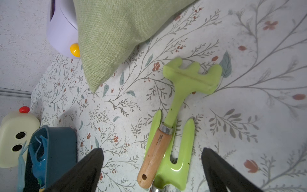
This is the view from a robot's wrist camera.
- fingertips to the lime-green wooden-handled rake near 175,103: 7.3 cm.
